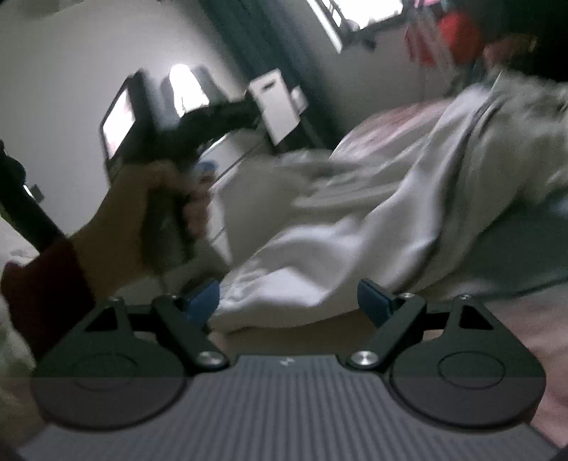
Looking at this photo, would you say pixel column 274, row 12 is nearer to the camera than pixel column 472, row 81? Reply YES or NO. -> NO
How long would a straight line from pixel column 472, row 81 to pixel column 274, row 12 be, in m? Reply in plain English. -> About 1.38 m, straight-line.
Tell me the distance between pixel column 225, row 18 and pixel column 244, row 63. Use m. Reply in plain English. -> Just about 0.43 m.
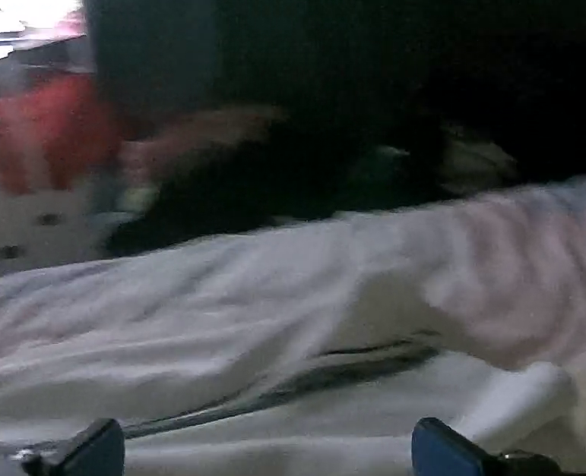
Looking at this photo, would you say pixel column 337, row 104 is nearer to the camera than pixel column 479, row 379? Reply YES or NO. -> NO
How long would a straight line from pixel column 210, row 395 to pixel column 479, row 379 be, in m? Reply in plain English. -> About 0.18 m, straight-line.
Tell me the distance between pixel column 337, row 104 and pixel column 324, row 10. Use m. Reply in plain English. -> Just about 0.26 m.
